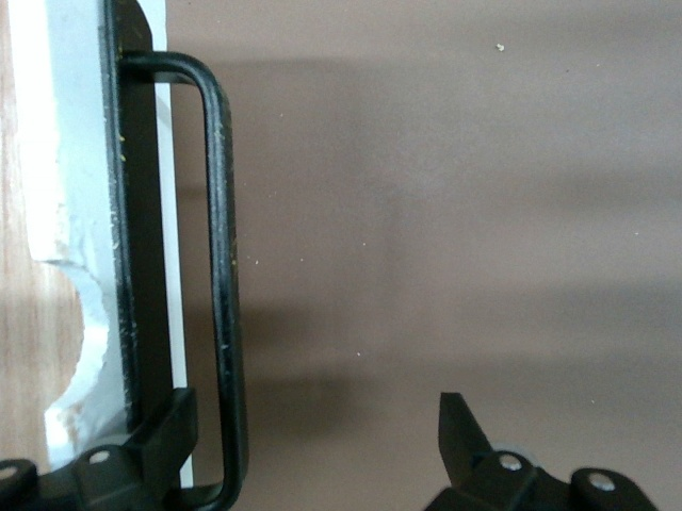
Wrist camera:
Robot: what's my move to the thin black U-shaped handle at pixel (147, 66) in my own frame, on all axes (cm)? Count right and up and forward as positive. [-5.6, 13.0, -1.5]
